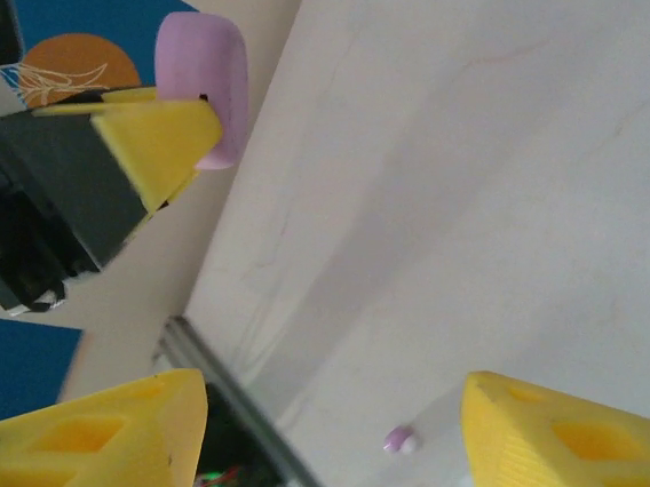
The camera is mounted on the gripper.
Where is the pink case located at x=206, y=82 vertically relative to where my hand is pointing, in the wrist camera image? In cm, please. up by 4.8 centimeters
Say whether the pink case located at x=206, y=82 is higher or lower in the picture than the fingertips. higher
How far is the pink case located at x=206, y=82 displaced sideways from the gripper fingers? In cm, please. left by 4.5 centimeters
